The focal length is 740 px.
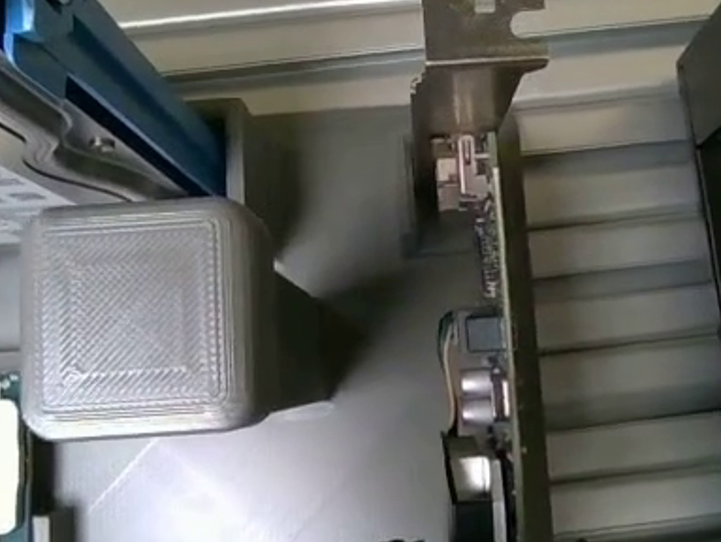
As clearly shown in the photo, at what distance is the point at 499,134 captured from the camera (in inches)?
5.94

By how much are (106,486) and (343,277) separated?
0.310 ft

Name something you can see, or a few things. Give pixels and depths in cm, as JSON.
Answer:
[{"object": "gpu", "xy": [497, 335], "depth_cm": 15.1}, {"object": "grey block", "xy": [144, 317], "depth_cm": 9.0}, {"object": "blue rail", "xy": [108, 57], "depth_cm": 13.8}]

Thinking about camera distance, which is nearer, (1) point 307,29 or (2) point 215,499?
(2) point 215,499

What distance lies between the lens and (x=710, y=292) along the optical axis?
0.734 feet

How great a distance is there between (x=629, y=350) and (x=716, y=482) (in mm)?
48

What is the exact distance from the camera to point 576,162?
23.5cm

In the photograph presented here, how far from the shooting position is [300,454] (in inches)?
8.84

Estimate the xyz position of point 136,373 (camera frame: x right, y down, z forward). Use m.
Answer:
(-0.026, 0.012, 0.089)

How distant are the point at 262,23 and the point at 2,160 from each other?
0.129 metres

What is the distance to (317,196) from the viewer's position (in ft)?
0.772

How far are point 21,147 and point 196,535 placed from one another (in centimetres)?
13.2

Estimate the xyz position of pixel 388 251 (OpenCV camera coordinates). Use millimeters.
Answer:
(9, -6, 231)

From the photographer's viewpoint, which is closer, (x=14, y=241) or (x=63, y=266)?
(x=63, y=266)

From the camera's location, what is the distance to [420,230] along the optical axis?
23.0cm

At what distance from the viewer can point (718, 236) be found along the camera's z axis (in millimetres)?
211

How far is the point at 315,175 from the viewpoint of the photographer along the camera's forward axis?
9.31 inches

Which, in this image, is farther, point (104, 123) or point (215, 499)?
point (215, 499)
